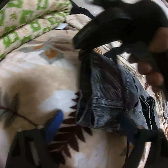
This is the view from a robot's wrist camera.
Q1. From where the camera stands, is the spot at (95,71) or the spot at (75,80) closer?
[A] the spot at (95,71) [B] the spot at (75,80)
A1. A

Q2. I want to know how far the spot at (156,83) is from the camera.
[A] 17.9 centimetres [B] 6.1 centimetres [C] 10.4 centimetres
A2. B

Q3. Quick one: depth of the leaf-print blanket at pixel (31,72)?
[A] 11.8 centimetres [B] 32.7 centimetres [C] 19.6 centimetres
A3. A

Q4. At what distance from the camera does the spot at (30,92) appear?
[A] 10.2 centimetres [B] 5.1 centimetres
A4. A

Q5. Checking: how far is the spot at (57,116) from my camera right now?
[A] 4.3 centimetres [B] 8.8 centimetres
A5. B

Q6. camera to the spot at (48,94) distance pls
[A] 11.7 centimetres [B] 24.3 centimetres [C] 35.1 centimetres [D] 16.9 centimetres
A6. A

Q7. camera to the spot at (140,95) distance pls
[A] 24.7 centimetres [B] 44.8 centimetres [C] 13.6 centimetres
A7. A

